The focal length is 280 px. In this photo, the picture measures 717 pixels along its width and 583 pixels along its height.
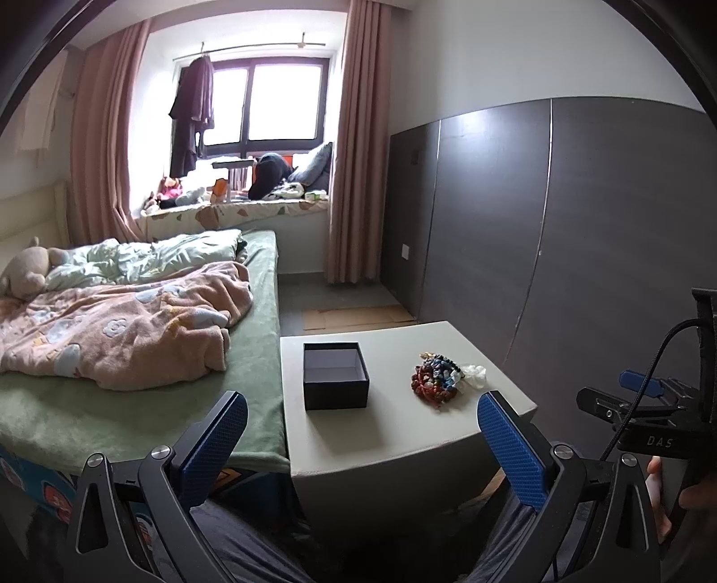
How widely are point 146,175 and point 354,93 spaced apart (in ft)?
5.978

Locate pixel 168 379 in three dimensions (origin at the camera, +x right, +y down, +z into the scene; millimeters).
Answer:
(-350, 123, 404)

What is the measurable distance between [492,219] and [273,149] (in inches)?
92.89

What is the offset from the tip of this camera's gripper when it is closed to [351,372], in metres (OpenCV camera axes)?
(-0.018, 0.077, 0.369)

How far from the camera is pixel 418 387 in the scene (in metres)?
0.468

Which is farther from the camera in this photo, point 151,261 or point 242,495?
point 151,261

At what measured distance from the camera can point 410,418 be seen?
1.363 feet

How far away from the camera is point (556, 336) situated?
70.0 centimetres

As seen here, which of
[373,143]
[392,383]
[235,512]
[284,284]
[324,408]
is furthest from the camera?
[284,284]

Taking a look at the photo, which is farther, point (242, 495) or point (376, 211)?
point (376, 211)

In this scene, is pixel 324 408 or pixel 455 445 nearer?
pixel 455 445

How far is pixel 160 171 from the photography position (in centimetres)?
185.1

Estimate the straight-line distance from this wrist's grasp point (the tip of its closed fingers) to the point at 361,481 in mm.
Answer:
297

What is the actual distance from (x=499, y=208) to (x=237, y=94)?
276.4cm

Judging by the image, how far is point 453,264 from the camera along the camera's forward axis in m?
1.240

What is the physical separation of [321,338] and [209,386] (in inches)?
10.80

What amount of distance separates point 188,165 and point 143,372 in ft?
7.193

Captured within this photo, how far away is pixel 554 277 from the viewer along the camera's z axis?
697mm

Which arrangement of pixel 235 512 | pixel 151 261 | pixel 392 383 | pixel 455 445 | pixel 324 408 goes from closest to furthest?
1. pixel 235 512
2. pixel 455 445
3. pixel 324 408
4. pixel 392 383
5. pixel 151 261

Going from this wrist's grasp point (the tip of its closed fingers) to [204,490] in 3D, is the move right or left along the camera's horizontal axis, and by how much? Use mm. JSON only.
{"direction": "left", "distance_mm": 52}

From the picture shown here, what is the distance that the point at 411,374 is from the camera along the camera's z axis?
0.520 m

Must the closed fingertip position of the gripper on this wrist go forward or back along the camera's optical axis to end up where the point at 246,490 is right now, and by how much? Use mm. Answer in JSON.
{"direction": "forward", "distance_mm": 170}

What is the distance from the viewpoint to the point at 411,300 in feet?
5.573

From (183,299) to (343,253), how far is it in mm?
1435

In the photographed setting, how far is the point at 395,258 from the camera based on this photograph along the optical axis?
6.126ft

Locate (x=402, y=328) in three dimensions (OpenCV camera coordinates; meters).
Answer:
(0.104, 0.043, 0.681)

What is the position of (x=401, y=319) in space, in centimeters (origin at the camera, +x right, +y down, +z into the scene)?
(24.5, 4.8, 166.6)
